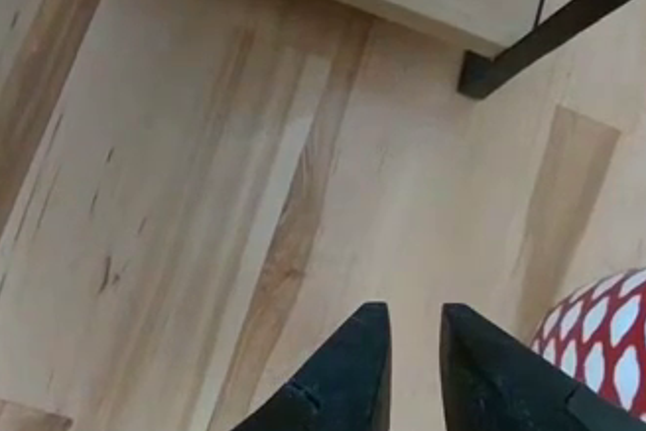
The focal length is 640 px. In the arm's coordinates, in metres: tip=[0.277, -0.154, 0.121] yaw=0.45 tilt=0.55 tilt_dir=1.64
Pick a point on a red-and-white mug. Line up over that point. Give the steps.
Red-and-white mug: pixel (627, 325)
Where the gripper would land: (314, 328)
Error right in the image ≈ 0.080 m
Error up in the image ≈ 0.000 m
Image right, in the arm's axes = (cos(yaw), sin(yaw)) = (cos(0.45), sin(0.45)) = (0.900, 0.435)
Image up, in the arm's axes = (-sin(yaw), cos(yaw)) = (-0.435, 0.900)
Move = error right × image right + error up × image up = 0.080 × (0.900, 0.435) + 0.000 × (-0.435, 0.900) = (0.072, 0.035) m
Target = tip + move = (0.277, -0.154) + (0.072, 0.035) = (0.349, -0.119) m
Length of the move = √(0.072² + 0.035²) = 0.080 m
Lined up before moving (within 0.02 m)? 0.080 ≥ 0.02, so no
